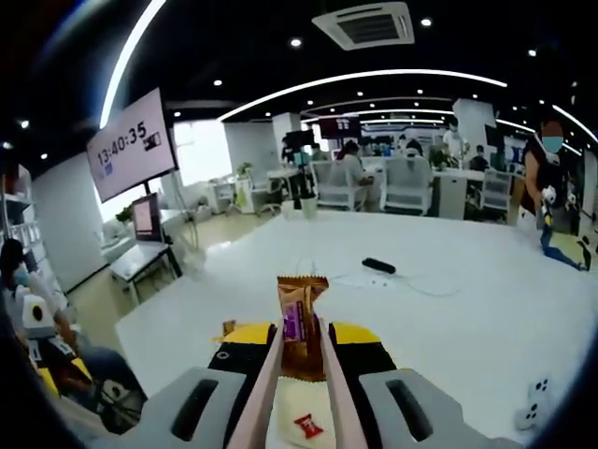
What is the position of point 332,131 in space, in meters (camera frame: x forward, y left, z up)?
(2.553, -0.424, 1.441)

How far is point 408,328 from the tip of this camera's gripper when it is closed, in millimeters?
359

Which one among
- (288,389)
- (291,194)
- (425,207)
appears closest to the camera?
(288,389)

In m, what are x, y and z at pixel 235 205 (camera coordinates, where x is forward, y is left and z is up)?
(4.269, 1.501, 0.607)

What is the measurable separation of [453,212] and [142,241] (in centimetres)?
322.2

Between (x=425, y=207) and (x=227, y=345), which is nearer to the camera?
(x=227, y=345)

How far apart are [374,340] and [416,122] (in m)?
6.916

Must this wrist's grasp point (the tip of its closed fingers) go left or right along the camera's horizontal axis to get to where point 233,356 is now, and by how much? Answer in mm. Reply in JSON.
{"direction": "left", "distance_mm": 39}

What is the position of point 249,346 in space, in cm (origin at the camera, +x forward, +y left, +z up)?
(7.4, 2.3, -5.0)

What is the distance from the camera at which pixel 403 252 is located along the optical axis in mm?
649

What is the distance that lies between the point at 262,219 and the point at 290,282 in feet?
11.911

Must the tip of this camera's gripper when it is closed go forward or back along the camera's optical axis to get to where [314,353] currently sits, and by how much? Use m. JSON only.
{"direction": "back", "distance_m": 0.018}

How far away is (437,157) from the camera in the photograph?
2.289m

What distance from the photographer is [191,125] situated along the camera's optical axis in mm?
4001

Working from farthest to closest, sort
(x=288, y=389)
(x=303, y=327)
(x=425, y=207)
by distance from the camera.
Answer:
(x=425, y=207)
(x=288, y=389)
(x=303, y=327)

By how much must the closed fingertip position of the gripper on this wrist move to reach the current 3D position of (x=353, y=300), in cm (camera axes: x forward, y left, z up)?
(35.4, -12.2, -12.3)

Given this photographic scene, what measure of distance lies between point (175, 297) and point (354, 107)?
21.829 ft

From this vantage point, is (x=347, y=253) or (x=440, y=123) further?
(x=440, y=123)

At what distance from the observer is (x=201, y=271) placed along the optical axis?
0.682 meters

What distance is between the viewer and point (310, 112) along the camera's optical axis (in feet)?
19.212

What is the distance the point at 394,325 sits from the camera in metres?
0.377

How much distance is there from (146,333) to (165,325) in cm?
8.0

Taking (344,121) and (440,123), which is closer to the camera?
(344,121)

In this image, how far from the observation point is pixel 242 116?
16.557 feet

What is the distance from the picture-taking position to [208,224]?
3975 mm

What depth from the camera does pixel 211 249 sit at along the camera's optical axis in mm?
2777

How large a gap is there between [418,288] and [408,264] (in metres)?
0.125
